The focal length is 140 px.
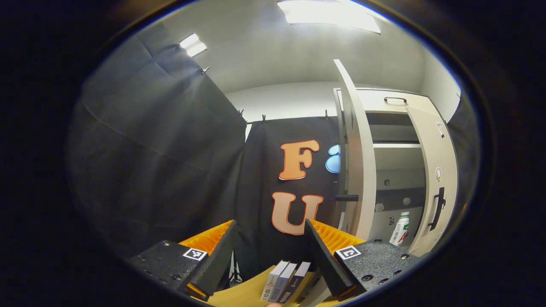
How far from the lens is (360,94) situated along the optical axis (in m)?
0.45

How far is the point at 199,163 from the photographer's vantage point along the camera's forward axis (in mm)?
592

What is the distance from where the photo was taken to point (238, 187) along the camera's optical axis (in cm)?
90.5

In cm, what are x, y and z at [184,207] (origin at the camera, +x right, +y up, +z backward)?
(-38.6, -26.2, -46.2)

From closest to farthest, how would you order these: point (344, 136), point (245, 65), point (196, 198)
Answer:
point (344, 136) < point (196, 198) < point (245, 65)

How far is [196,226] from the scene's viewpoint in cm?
49.9

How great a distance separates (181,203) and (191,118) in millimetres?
445

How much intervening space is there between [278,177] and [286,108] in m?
0.87

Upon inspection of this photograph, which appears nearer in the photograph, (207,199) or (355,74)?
(207,199)

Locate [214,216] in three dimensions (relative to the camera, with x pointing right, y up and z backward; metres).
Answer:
(-0.322, -0.387, -0.630)

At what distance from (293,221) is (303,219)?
64 mm

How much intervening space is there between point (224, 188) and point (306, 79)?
184.1 cm

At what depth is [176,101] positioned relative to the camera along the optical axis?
445 millimetres

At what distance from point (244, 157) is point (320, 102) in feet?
3.21

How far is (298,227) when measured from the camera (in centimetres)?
74.5

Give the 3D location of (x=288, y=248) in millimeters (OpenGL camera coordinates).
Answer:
(109, -718, -715)

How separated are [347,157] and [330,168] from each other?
0.45 m

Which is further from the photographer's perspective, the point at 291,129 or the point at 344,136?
the point at 291,129

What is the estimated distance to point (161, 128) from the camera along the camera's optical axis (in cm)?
38.5

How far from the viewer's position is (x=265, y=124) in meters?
1.14

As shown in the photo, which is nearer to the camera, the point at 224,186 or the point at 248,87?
the point at 224,186

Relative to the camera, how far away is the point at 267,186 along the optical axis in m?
0.92

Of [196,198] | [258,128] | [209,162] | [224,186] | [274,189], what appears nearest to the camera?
[196,198]
